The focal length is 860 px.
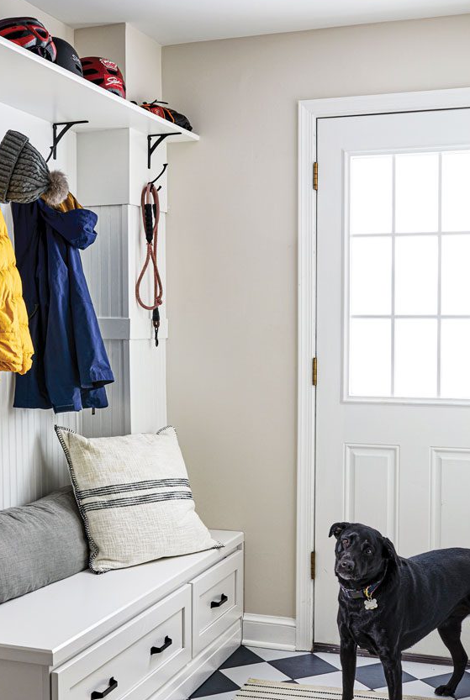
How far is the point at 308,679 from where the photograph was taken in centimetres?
318

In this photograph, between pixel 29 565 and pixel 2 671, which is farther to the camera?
pixel 29 565

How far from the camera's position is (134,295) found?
11.2 feet

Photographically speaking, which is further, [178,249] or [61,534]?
[178,249]

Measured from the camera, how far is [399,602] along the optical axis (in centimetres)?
259

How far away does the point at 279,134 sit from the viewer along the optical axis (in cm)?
353

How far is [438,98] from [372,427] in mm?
1294

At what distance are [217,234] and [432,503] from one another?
1.41 m

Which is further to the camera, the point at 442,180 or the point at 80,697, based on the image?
the point at 442,180

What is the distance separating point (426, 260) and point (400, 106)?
604 millimetres

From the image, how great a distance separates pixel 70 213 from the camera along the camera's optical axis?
9.55 ft

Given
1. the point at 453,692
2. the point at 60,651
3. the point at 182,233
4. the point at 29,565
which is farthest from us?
the point at 182,233

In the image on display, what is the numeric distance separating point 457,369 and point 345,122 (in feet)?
3.53

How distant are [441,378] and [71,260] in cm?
149

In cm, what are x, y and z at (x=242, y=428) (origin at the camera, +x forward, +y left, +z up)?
(360, -3, -33)

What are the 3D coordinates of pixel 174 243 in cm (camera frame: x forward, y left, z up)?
(368, 26, 46)

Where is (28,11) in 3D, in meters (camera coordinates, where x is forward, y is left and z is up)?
(3.12, 0.75, 1.23)

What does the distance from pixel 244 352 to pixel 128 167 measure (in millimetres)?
889

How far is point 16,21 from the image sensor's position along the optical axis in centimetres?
249

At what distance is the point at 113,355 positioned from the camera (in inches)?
134

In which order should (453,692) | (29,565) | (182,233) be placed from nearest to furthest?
(29,565), (453,692), (182,233)

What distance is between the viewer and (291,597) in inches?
139

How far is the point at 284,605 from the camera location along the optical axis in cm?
354
